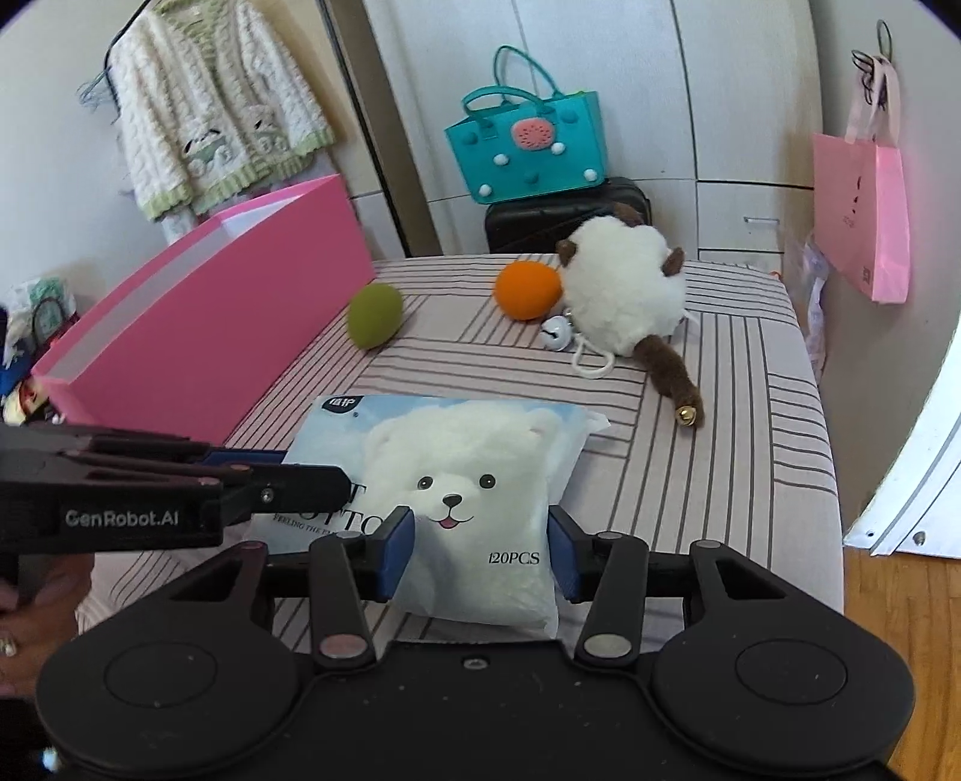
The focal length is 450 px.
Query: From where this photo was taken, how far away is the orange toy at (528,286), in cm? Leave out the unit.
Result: 27
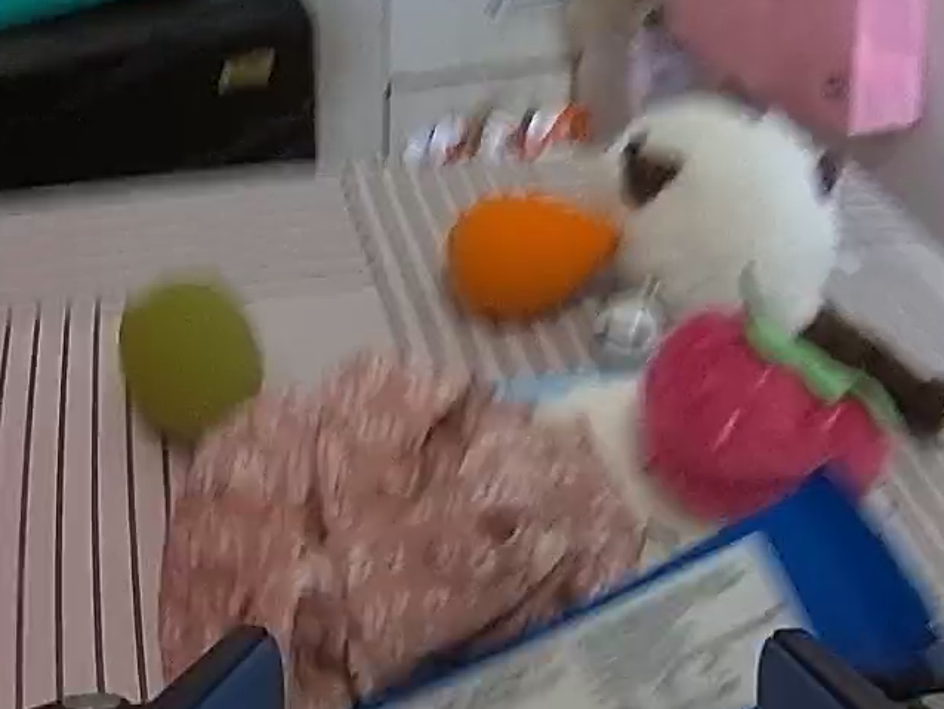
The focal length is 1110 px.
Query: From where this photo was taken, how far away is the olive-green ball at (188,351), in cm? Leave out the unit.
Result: 28
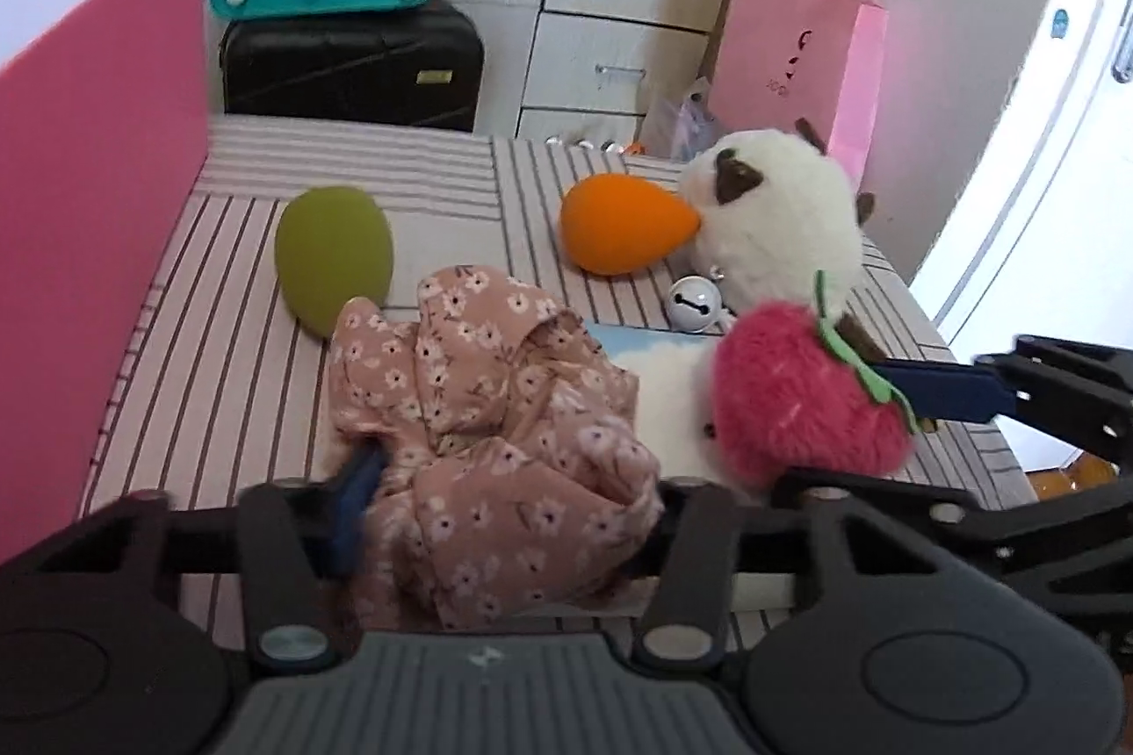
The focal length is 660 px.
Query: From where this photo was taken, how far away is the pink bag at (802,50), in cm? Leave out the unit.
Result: 74
